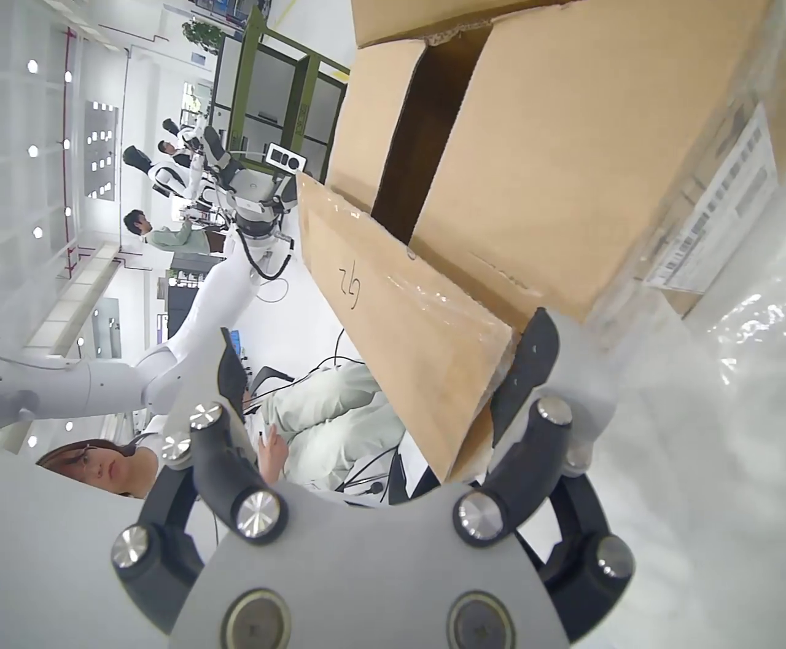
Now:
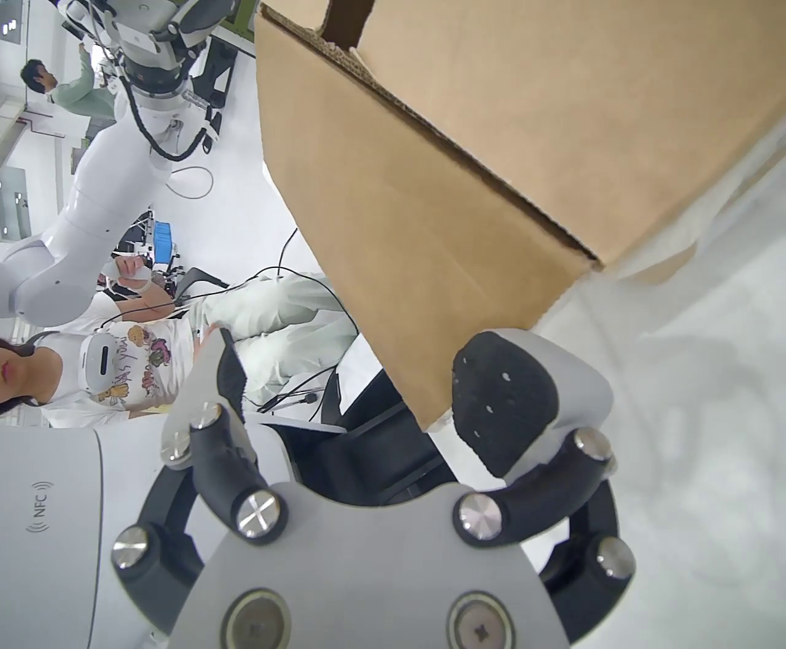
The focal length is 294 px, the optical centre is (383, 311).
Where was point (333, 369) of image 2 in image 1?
[394, 449]
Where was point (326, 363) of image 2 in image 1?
[387, 443]
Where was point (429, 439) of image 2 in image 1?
hidden
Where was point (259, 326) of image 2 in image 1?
[323, 412]
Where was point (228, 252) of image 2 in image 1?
[290, 350]
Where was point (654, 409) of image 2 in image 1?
[661, 432]
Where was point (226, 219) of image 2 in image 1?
[288, 320]
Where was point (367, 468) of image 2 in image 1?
hidden
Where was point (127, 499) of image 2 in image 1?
hidden
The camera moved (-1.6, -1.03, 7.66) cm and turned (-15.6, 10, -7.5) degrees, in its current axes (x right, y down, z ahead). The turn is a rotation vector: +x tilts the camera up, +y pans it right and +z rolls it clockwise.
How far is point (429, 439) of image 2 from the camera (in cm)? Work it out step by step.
Same point in image 1: hidden, so can't triangulate
Depth ≈ 59.9 cm
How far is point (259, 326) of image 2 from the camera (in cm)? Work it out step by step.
Same point in image 1: (323, 412)
Lens distortion: small
With the camera's turn undone = (323, 412) rotated by (15.6, -10, 7.5) degrees = (264, 319)
Parallax in y = 319 - 326 = -7 px, too small to triangulate
Depth ≈ 81.1 cm
